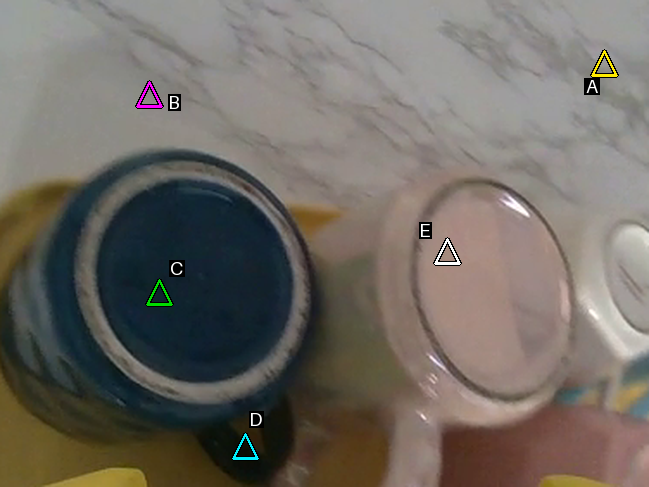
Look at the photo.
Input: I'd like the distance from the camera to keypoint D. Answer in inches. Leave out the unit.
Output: 10.1
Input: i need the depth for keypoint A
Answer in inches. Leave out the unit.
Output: 19.8
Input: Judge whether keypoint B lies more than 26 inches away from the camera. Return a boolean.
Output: False
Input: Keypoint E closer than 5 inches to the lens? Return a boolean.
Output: False
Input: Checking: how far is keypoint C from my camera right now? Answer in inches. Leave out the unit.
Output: 7.4
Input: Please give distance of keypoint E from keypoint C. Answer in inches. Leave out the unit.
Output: 3.4
